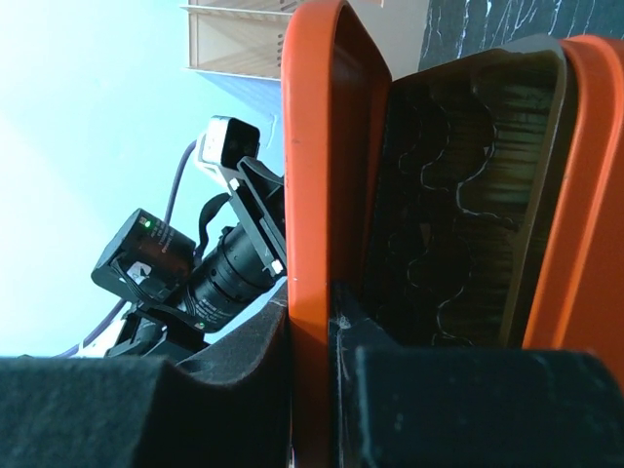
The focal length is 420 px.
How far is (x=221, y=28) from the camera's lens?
25.47 inches

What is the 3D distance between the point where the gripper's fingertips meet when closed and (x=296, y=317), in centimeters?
4.4

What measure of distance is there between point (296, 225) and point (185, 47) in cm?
65.3

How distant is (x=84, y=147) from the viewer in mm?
706

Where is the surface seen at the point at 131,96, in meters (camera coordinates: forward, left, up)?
(0.682, 0.284, 0.217)

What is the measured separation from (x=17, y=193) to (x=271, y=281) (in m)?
0.61

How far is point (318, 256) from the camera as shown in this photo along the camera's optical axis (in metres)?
0.10

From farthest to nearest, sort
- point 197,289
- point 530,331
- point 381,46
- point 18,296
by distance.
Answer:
point 18,296
point 381,46
point 197,289
point 530,331

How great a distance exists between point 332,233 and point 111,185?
0.72 meters

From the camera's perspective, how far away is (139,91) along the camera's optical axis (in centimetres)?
68.0

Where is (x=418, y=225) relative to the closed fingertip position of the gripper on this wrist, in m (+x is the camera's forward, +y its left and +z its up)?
(0.003, -0.038, 0.022)

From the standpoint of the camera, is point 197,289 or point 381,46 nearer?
point 197,289

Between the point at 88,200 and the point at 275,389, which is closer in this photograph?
the point at 275,389

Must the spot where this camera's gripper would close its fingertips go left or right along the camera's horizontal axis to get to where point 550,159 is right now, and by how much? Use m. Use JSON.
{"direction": "right", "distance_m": 0.055}

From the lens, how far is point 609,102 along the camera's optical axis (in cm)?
8.8

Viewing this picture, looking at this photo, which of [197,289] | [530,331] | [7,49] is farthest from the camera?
[7,49]

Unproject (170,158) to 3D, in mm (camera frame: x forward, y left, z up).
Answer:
(717, 235, 125)

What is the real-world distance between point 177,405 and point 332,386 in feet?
0.23

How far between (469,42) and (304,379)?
0.27 meters

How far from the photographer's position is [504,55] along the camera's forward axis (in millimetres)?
112

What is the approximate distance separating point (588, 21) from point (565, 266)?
130 mm

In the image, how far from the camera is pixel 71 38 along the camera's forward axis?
2.136 feet

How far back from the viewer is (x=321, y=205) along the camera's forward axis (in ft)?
0.32

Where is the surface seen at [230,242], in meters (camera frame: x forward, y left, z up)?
(0.338, 0.064, -0.007)

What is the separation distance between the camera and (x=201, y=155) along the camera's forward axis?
361mm

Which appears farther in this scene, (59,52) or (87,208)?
(87,208)

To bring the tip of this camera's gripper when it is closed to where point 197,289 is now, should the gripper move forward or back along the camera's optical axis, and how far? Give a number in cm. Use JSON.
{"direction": "forward", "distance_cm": 20.4}
